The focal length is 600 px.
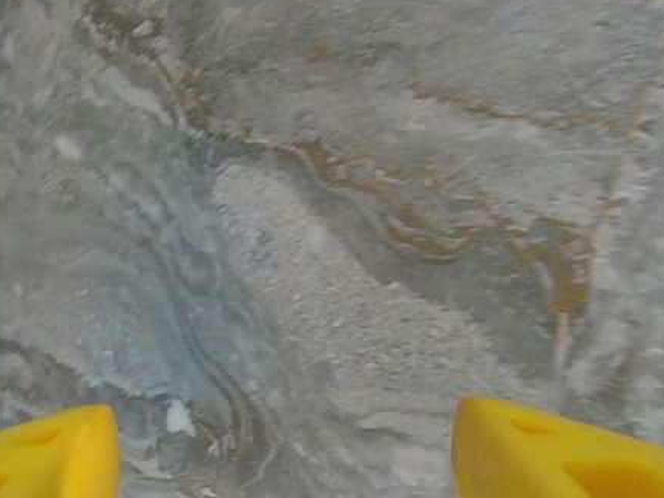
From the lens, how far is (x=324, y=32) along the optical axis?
23.6 centimetres

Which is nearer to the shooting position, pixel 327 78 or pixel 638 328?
pixel 638 328

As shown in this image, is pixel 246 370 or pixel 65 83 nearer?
pixel 246 370

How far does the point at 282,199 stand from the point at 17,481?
0.19 m

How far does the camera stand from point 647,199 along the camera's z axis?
175 mm

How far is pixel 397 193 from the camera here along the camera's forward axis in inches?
8.71

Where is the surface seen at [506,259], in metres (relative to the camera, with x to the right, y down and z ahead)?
(0.056, 0.003, 0.199)

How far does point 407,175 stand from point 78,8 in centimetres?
24.9

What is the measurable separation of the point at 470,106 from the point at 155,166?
171 millimetres

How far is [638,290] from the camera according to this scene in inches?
7.00

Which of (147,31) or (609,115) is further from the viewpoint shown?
(147,31)

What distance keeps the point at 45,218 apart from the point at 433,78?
27.9cm

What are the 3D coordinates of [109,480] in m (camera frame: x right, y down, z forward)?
(-0.034, 0.035, 0.091)

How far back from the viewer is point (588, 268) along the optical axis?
185mm

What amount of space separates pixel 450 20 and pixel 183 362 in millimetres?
200

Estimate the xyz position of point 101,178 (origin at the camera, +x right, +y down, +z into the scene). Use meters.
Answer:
(-0.133, -0.041, 0.334)

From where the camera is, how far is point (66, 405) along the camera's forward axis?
366 millimetres

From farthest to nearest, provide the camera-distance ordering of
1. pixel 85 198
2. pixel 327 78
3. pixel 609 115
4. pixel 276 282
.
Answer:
pixel 85 198
pixel 276 282
pixel 327 78
pixel 609 115

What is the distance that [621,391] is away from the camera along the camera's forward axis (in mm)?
182

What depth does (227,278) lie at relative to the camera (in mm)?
276

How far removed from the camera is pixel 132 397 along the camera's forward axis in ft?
1.06

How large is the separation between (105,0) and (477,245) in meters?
0.26

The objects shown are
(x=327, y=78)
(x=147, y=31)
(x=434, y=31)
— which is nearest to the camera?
(x=434, y=31)
